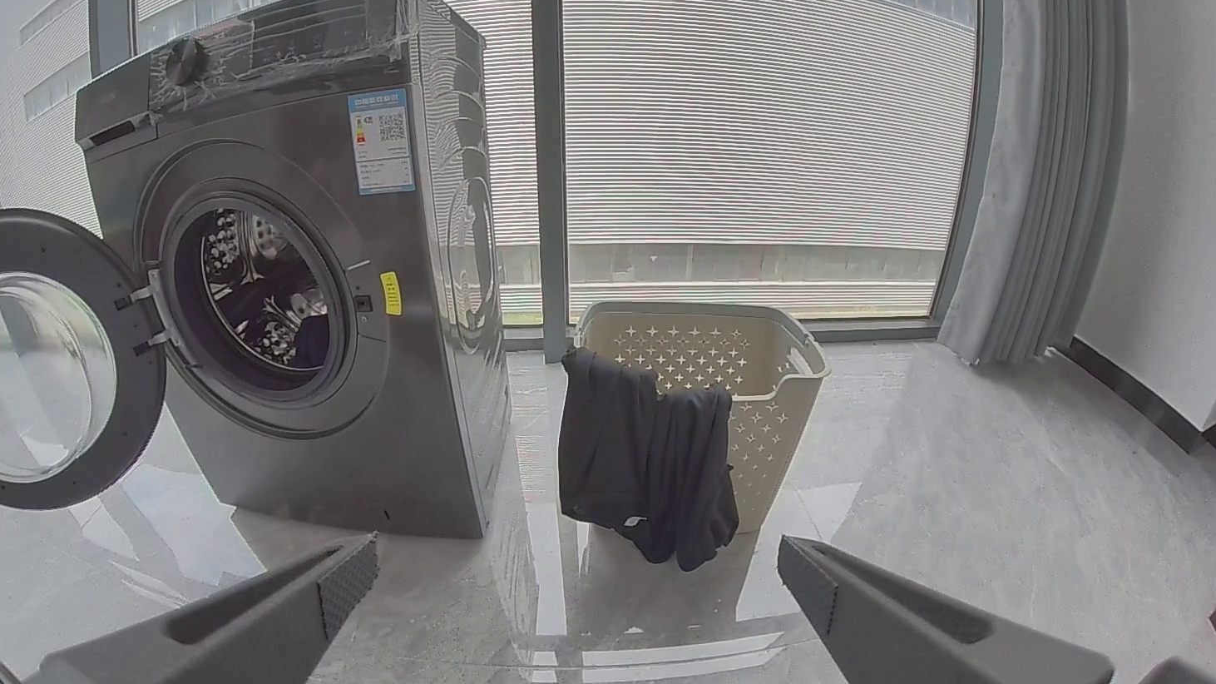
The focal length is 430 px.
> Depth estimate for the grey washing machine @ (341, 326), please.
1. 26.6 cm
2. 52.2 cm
2
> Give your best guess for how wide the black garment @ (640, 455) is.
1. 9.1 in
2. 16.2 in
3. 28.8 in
1
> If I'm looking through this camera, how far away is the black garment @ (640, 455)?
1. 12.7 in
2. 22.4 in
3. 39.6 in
2
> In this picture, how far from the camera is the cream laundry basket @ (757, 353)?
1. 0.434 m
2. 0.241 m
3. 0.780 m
3
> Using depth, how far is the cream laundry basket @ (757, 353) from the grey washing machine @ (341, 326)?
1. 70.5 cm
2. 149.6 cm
1
